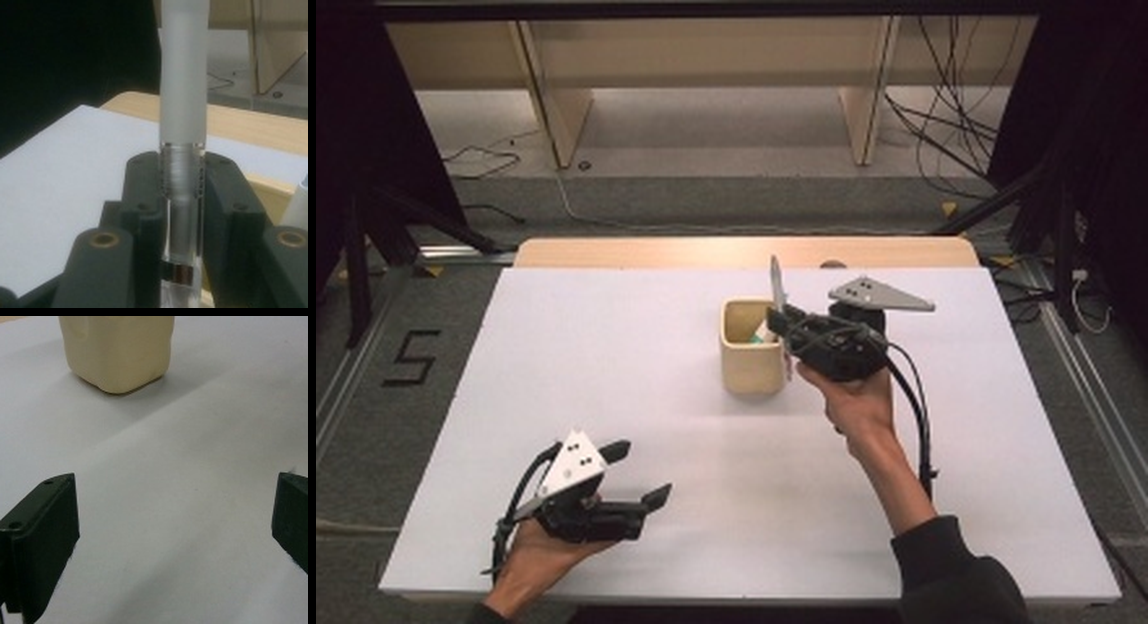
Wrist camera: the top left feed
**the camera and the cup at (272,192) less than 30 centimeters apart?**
yes

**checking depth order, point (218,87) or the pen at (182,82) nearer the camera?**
the pen at (182,82)

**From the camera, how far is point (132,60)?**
140.2 centimeters

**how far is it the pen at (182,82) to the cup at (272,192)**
12.9 centimeters

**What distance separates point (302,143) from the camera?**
42.8 centimeters

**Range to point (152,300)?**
7.7 centimeters

